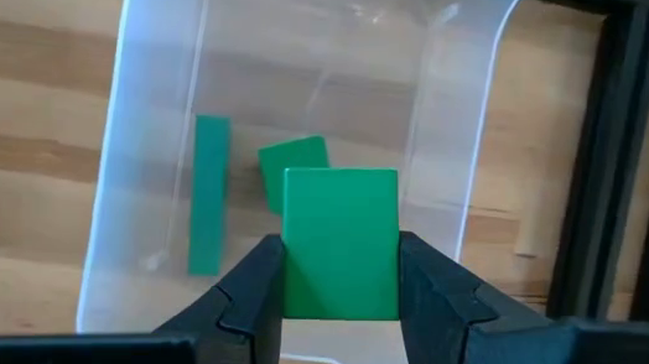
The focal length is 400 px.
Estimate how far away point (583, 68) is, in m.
0.230
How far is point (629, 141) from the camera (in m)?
0.226
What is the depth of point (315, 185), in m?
0.102
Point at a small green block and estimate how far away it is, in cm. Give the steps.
Pixel: (211, 144)
Edges: (205, 274), (213, 117)
Span in pixels = √((213 - 205)² + (274 - 117)²) = 157 px
Real span ≈ 7.3 cm
Depth = focal length × real span / span in pixels = 400 × 7.3 / 157 = 18.6 cm
